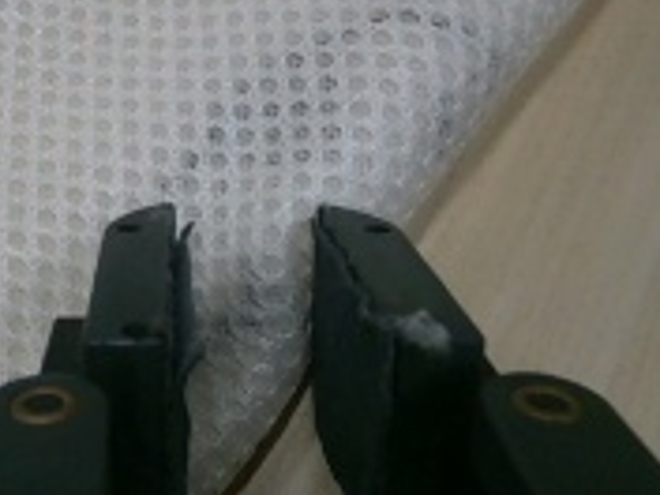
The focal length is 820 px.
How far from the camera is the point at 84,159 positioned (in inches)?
4.39

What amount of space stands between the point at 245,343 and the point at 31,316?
0.03m

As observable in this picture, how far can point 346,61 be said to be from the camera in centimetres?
11.8

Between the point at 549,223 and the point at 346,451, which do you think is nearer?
the point at 346,451

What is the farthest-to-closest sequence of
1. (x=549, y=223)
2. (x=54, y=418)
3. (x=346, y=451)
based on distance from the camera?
(x=549, y=223) > (x=346, y=451) > (x=54, y=418)

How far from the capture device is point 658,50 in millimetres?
170

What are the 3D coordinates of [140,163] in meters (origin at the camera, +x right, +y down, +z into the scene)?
(-0.027, -0.012, 0.112)

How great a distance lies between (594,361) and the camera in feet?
0.46

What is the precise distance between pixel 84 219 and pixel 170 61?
0.03m

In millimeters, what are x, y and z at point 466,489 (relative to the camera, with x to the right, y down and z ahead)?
(12, 21, 76)

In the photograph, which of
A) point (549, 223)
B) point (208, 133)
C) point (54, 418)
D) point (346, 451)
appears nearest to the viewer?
point (54, 418)

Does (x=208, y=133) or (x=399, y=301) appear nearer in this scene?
(x=399, y=301)

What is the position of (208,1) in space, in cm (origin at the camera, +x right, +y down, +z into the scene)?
(-2.0, -4.0, 12.9)

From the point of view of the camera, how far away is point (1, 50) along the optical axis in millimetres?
120

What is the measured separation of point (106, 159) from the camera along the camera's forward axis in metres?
0.11

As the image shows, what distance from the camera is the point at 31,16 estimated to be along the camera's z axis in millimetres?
124

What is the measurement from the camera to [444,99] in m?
0.12

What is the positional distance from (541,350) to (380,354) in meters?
0.07

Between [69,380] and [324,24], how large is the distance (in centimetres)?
7.4

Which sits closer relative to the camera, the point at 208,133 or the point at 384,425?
the point at 384,425

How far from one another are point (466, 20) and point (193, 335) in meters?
0.06

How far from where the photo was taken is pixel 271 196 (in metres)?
0.10
